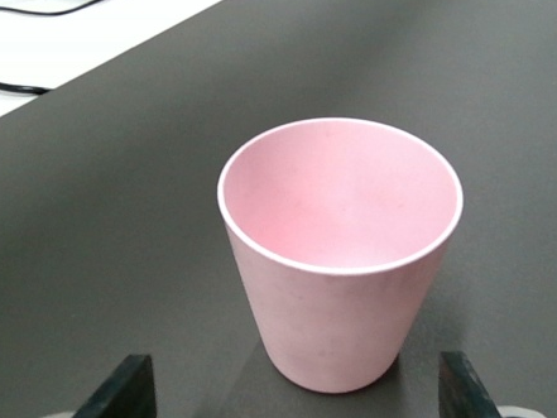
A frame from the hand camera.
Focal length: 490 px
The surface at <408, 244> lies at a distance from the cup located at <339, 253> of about 0.035 m.
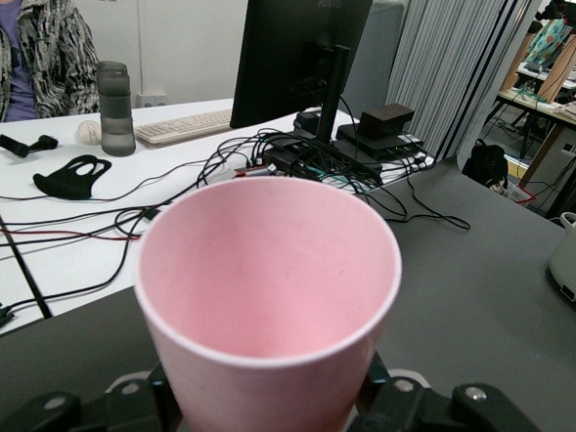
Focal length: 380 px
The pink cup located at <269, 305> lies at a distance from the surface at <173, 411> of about 0.051 m.
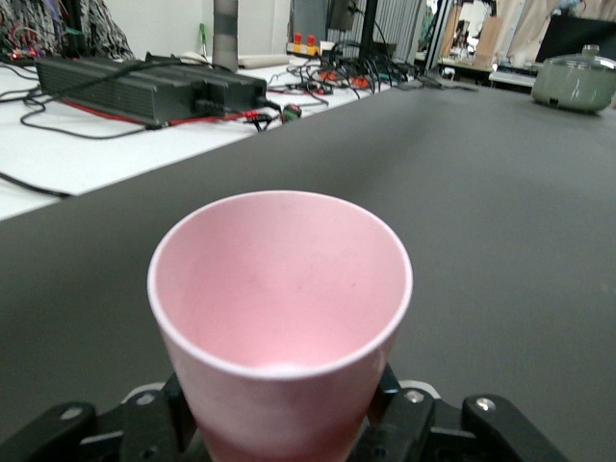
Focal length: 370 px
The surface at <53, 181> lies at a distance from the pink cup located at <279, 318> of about 0.320 m.
